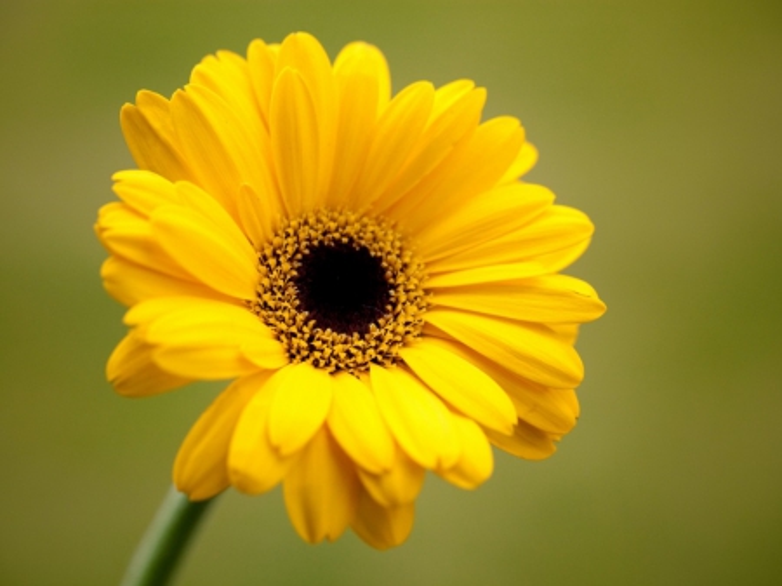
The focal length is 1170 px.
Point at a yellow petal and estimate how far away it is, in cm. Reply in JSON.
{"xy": [320, 98], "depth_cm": 19.2}
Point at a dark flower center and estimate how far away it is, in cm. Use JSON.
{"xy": [343, 287], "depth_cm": 21.7}
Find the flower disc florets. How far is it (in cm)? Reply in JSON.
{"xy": [341, 291], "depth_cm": 21.6}
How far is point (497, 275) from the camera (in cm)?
19.9
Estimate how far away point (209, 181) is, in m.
0.184
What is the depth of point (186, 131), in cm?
17.7
